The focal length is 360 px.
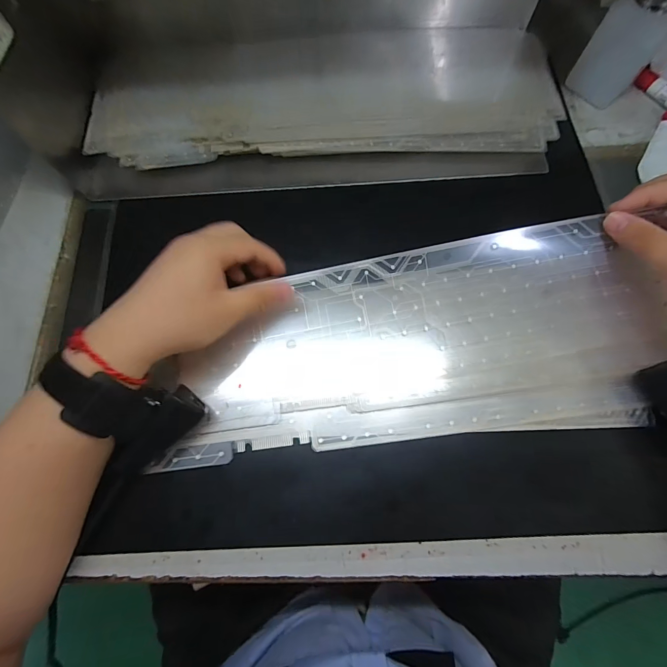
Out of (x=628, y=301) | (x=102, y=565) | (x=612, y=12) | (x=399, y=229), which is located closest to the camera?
(x=102, y=565)

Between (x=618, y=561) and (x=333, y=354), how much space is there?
0.835ft

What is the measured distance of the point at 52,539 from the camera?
231mm

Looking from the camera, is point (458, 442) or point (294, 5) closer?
point (458, 442)

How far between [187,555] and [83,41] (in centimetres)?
49.6

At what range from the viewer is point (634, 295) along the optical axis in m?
0.297

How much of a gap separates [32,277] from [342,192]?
46.0cm

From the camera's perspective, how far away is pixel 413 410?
11.39 inches

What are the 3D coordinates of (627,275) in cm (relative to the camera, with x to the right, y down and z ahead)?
(24.1, -4.8, 29.5)

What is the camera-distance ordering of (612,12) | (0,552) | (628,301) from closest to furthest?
(0,552)
(628,301)
(612,12)

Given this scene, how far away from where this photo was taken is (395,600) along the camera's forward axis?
41.3 centimetres

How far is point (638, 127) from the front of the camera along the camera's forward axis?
14.84 inches

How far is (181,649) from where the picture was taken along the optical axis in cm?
43.8

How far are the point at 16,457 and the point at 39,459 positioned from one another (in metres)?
0.011

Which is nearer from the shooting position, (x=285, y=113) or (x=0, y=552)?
(x=0, y=552)

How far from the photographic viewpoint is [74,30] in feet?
1.176

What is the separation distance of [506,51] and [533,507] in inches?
16.63

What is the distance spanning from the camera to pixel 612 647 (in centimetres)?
92.4

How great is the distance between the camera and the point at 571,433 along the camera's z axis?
0.931 ft

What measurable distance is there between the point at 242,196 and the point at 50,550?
50.1cm

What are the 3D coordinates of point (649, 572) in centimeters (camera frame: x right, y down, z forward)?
(22.5, 17.0, 25.5)

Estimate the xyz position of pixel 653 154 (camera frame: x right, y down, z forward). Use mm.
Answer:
(319, -179, 359)

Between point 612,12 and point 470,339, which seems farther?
point 612,12
